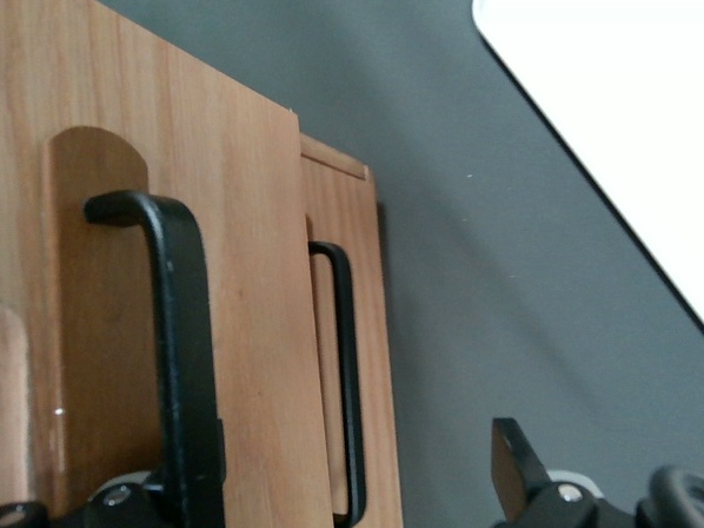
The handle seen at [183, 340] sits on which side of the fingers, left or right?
Left
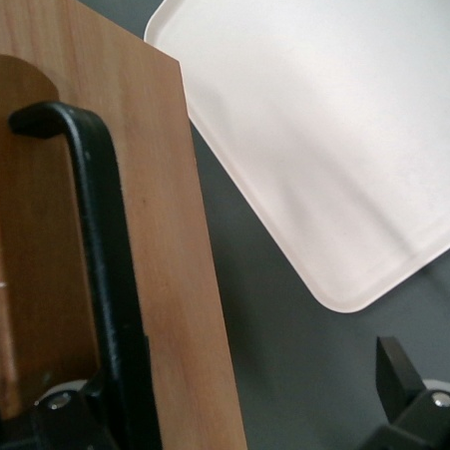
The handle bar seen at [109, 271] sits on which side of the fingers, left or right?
Left
